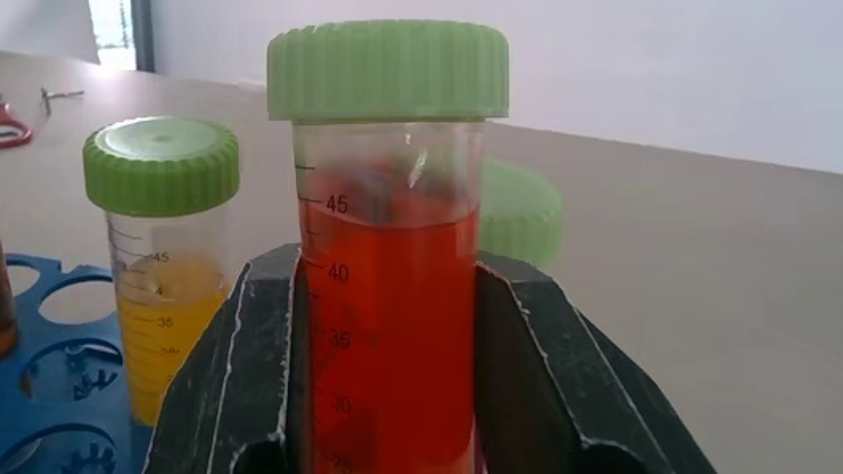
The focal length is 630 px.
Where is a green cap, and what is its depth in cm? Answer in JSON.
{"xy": [380, 69], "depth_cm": 7.4}
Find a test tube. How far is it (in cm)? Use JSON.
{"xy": [388, 101], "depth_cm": 7.4}
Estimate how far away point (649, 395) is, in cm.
6.3
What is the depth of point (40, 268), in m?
0.214
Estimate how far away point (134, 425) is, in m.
0.166
